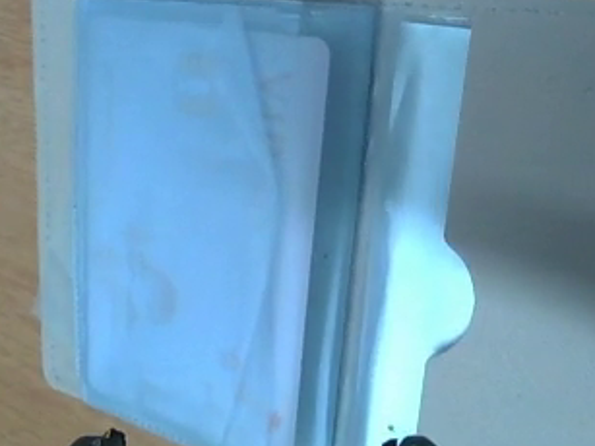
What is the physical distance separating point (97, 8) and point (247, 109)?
39mm

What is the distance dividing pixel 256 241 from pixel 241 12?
4.3 centimetres

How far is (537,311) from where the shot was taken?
12.8 cm

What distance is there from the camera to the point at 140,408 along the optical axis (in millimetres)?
171

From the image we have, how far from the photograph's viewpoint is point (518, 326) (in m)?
0.130

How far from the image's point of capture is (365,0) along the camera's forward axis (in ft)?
0.443

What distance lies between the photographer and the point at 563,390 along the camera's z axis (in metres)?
0.129

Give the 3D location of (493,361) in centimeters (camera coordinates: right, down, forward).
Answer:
(3.3, 2.4, 13.4)

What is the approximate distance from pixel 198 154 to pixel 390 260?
42mm

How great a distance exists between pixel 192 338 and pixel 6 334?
76 millimetres

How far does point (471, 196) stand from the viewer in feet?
0.424

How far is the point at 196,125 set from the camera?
0.146 meters

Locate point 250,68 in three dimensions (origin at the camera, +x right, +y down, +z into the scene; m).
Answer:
(-0.009, -0.028, 0.137)

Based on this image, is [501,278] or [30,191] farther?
[30,191]

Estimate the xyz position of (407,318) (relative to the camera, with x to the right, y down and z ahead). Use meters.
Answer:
(0.020, 0.017, 0.139)

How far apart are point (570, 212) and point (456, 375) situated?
35 millimetres

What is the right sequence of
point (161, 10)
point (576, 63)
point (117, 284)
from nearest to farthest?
1. point (576, 63)
2. point (161, 10)
3. point (117, 284)

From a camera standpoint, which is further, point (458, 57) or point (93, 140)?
point (93, 140)

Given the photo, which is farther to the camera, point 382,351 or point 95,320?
point 95,320

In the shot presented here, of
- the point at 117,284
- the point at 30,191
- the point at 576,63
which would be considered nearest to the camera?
the point at 576,63

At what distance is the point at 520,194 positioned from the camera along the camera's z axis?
126 millimetres

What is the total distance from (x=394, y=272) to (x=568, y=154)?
36 mm

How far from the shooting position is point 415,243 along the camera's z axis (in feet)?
0.444
